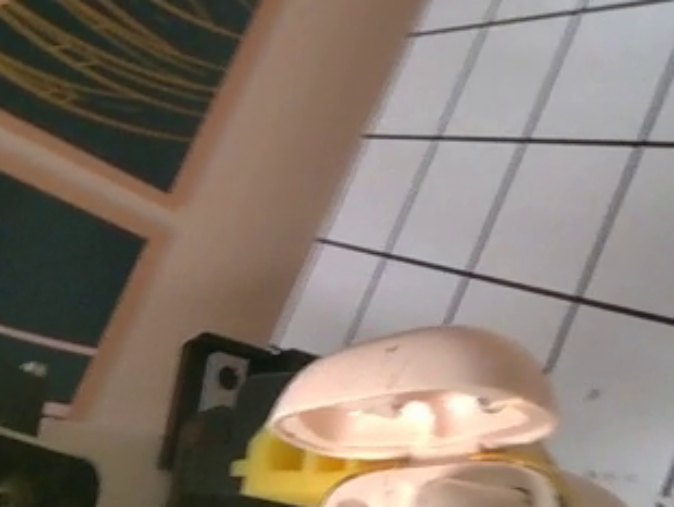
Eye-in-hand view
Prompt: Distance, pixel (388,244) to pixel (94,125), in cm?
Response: around 26.7 cm

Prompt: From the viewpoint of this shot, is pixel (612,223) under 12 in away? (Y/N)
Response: N

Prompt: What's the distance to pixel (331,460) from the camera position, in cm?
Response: around 16.0 cm

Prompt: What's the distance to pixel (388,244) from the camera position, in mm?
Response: around 663 mm

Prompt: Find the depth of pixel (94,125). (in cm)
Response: around 72.5 cm

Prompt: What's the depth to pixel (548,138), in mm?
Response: around 567 mm

